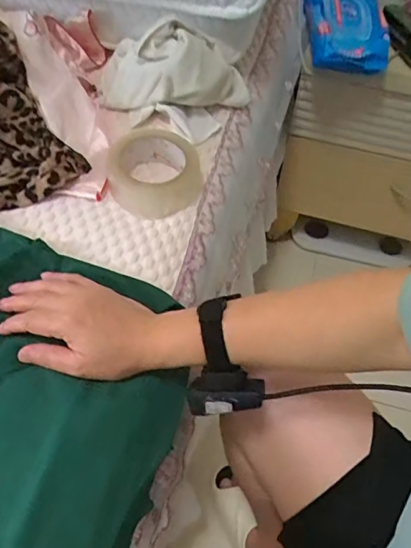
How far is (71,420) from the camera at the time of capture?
1.442ft

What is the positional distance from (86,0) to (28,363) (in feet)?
1.714

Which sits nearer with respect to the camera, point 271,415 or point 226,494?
point 271,415

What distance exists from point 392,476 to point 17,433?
15.75 inches

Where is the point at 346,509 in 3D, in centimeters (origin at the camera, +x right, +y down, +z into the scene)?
(16.0, 26.8, 55.8)

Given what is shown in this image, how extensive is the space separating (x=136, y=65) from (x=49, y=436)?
1.536 ft

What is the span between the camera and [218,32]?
686 millimetres

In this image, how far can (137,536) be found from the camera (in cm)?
50.6

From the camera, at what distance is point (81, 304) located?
0.458 meters

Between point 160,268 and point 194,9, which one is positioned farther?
point 194,9

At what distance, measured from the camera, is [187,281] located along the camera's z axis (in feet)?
1.809

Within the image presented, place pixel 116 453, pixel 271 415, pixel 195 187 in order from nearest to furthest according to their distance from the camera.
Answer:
pixel 116 453 → pixel 271 415 → pixel 195 187

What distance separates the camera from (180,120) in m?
0.649

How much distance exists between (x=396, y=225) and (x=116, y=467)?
31.18 inches

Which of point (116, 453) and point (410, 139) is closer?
point (116, 453)

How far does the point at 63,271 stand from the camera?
519 mm

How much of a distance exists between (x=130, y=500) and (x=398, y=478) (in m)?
0.307

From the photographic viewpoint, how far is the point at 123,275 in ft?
1.723

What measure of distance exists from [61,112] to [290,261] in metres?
0.719

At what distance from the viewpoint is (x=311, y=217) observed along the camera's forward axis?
107.5cm

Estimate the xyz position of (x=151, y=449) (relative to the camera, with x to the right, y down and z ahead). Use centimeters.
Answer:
(-4.9, 15.7, 44.0)

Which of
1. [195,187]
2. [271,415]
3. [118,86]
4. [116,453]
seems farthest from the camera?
[118,86]

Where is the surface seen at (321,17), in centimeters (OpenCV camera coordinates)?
(18.6, -41.4, 79.4)
